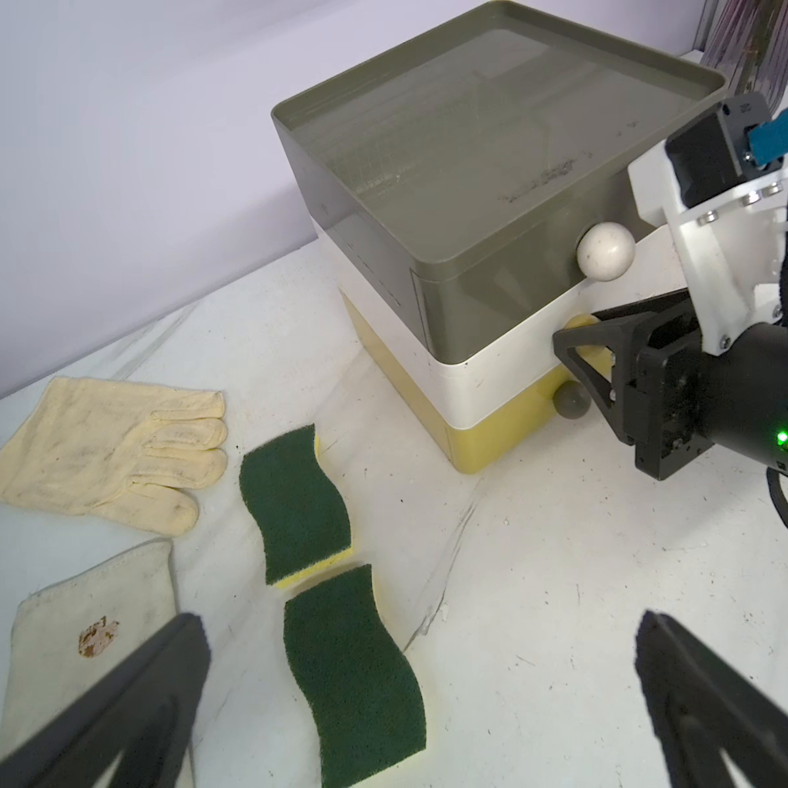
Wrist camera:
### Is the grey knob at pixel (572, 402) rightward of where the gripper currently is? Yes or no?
yes

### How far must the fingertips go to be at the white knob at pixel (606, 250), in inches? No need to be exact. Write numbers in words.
eight inches

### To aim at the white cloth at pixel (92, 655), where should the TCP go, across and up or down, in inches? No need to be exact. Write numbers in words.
left ten inches, down nine inches

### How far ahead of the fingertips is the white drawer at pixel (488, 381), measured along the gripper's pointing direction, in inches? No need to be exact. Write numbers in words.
eight inches

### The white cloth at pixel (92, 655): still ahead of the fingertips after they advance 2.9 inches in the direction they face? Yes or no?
yes

